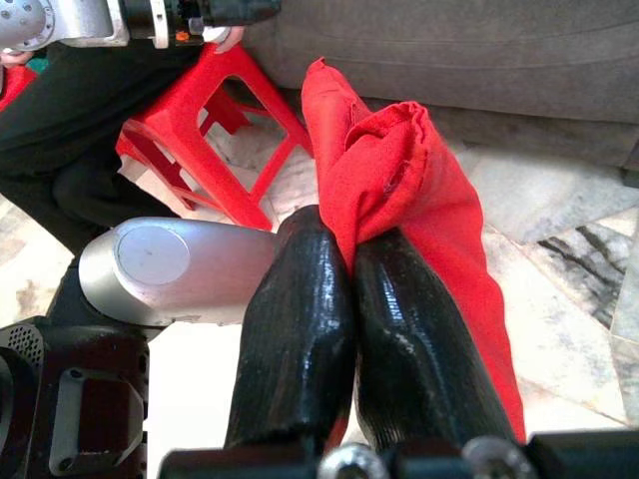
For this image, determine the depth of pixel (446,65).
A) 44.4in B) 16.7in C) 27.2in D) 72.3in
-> C)
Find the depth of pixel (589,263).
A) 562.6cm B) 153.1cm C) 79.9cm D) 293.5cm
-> C)
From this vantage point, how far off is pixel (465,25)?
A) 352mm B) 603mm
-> B)
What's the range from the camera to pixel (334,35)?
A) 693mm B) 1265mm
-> A)
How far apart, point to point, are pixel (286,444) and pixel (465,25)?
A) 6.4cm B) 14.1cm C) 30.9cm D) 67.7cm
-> D)
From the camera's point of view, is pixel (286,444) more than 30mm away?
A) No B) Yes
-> B)
